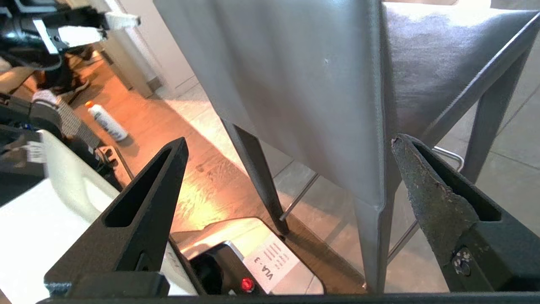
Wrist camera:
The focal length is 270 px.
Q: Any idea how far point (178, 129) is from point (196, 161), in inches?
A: Straight line: 11.8 in.
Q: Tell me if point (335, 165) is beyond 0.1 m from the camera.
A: Yes
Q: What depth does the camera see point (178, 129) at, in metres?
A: The camera is 1.445 m from point (178, 129).
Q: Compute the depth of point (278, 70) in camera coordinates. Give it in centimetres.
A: Looks like 25.7 cm.
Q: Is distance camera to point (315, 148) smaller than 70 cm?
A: Yes
